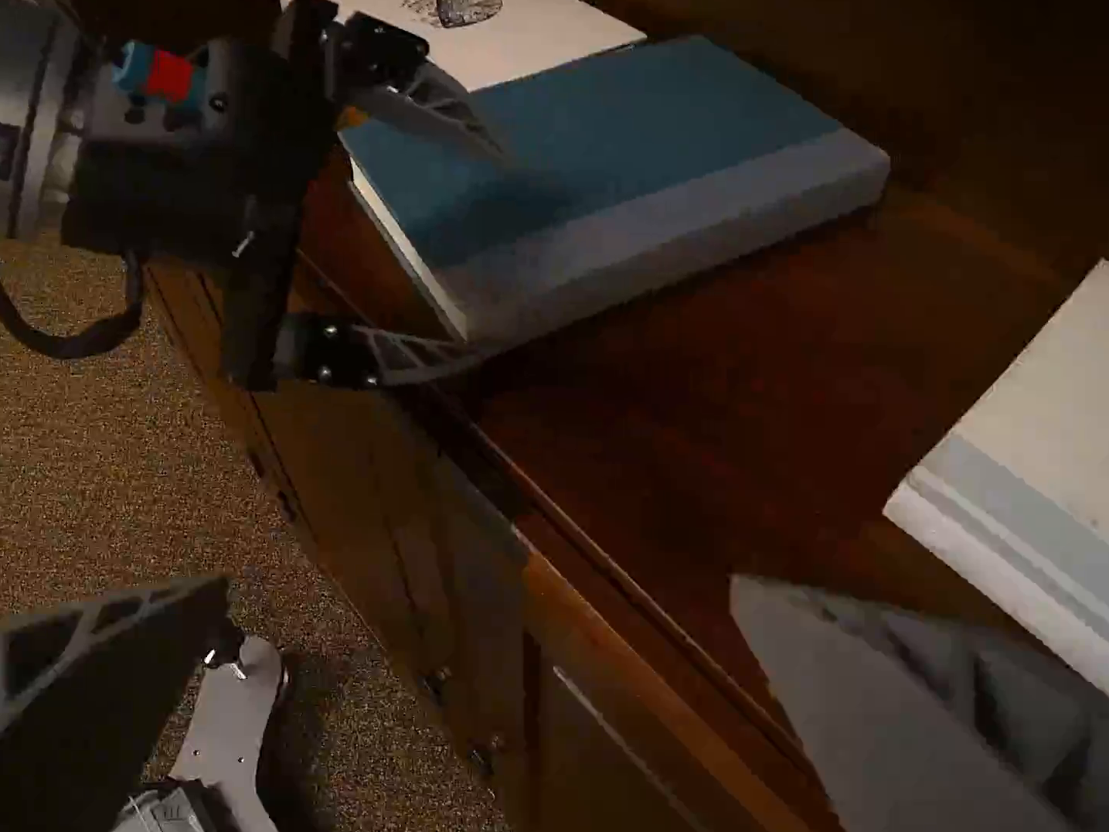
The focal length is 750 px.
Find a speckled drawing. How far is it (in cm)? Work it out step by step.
Pixel: (440, 5)
Edge pixels: (403, 6), (502, 6)
Apparent size = 502 - 403 = 99 px
True size ~ 6.9 cm
Depth = focal length * true size / apparent size = 750 * 6.9 / 99 = 52.3 cm
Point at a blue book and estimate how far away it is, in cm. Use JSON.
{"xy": [666, 159], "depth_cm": 36.5}
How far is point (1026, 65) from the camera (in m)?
0.311
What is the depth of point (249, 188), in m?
0.227
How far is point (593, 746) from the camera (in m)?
0.331
